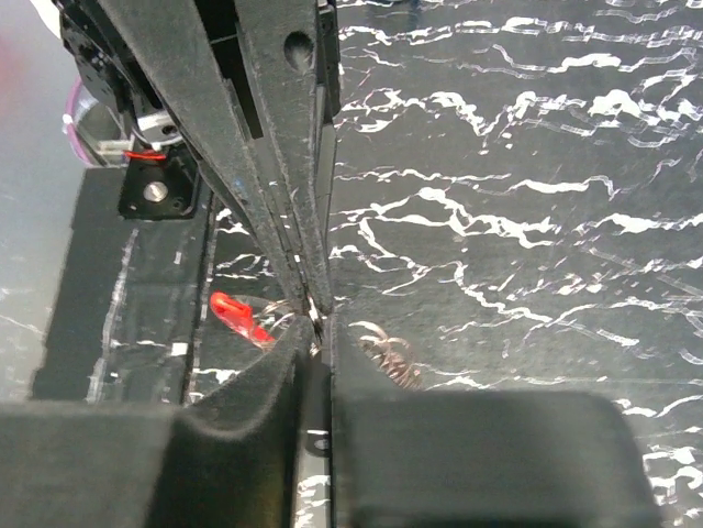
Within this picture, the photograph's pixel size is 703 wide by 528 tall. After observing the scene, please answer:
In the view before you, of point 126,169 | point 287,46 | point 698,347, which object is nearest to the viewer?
point 287,46

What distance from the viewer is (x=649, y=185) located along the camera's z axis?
0.402 m

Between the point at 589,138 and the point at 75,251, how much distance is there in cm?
46.0

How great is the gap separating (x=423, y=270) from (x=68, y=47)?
0.308 m

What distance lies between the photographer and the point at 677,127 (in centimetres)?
42.4

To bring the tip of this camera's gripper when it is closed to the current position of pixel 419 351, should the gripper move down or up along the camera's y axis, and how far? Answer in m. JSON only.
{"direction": "down", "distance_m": 0.046}

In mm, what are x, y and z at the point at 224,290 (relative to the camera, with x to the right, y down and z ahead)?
(-103, 22, 382)

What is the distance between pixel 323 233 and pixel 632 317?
0.306 m

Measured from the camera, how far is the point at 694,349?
0.344 metres

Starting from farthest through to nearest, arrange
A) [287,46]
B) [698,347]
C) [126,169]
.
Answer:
[126,169], [698,347], [287,46]

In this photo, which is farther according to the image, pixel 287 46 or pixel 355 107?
pixel 355 107

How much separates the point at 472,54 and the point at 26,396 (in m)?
0.493

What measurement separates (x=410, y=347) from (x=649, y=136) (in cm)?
28.6

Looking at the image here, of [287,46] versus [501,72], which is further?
[501,72]

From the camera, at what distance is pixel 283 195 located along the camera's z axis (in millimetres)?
138

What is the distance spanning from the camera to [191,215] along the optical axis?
41.1cm

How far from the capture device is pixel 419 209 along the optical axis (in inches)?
15.89

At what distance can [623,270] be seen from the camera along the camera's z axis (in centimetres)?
37.2

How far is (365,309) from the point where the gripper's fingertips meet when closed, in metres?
0.222

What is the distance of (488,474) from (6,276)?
474 mm

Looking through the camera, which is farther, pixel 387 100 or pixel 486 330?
pixel 387 100

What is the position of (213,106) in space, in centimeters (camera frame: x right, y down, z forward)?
(-3.6, -4.1, 12.5)

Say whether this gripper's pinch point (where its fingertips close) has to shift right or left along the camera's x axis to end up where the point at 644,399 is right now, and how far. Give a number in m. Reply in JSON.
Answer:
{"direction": "right", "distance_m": 0.032}

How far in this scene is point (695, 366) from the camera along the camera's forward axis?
1.114 ft

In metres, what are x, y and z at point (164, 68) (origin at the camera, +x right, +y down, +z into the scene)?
(-0.047, -0.049, 0.118)

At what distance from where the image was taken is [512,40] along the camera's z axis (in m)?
0.477

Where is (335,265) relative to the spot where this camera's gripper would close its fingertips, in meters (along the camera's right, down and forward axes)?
(-0.002, -0.018, 0.237)
